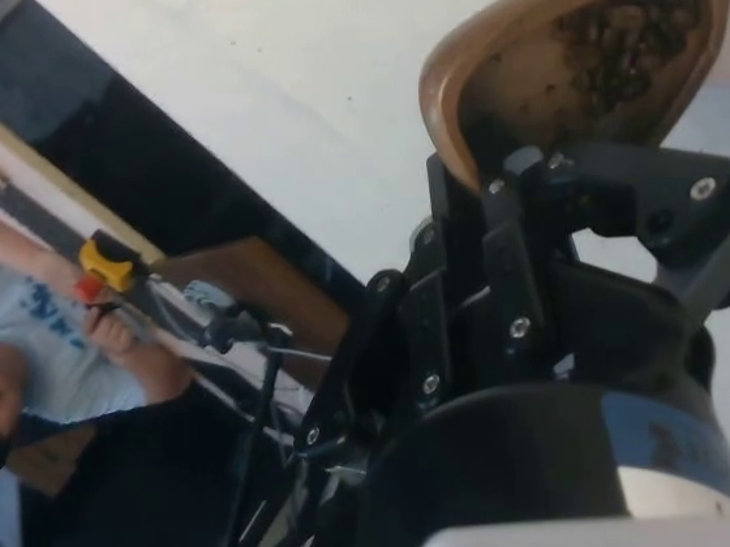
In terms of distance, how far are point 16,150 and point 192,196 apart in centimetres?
26.2

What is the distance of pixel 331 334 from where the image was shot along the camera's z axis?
105.3cm

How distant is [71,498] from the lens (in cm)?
322.4

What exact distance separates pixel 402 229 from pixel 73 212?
0.822 metres

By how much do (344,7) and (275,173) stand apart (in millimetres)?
235

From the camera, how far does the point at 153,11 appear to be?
1.839ft

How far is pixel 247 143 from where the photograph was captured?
652mm

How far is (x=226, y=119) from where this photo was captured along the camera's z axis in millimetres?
636

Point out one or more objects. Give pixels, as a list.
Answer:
- tilted cup (482, 90)

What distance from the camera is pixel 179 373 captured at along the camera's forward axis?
1.787 m

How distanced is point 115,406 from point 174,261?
30.45 inches

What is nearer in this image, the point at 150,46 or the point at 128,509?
the point at 150,46

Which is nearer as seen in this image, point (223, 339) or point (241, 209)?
point (241, 209)

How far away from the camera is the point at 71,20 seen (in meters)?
0.632

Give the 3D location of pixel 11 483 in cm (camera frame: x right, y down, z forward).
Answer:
(-145.5, 86.7, 331.6)

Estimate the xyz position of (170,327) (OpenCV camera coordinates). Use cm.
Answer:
(-36.4, 10.1, 149.2)

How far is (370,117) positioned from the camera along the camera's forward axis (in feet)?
1.739

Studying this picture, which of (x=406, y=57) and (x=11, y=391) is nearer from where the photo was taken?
(x=406, y=57)
